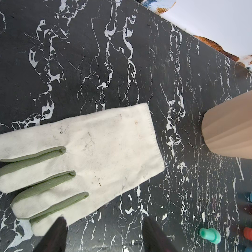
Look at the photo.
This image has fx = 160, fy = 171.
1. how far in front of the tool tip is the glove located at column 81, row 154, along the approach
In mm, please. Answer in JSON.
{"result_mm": 135}
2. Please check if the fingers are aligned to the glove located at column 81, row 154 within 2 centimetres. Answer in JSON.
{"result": false}
